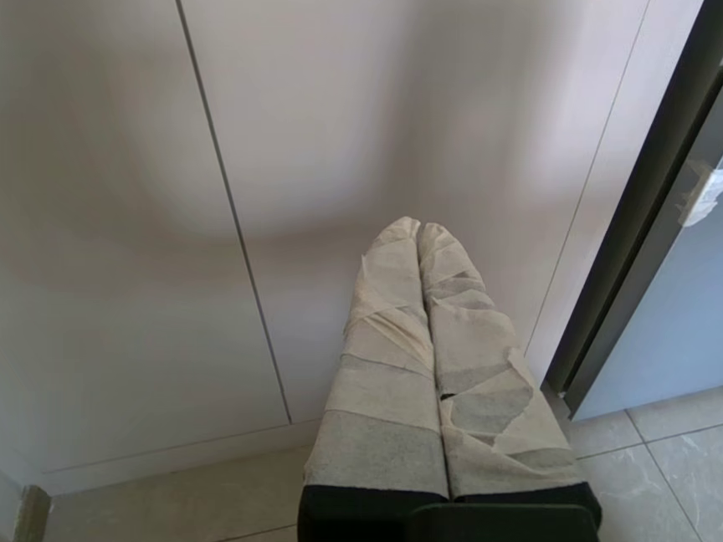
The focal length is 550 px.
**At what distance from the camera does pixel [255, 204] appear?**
0.632m

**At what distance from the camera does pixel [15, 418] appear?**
0.820m

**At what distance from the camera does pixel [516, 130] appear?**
0.639m

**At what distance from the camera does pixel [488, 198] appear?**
0.713m

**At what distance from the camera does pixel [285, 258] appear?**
0.710m

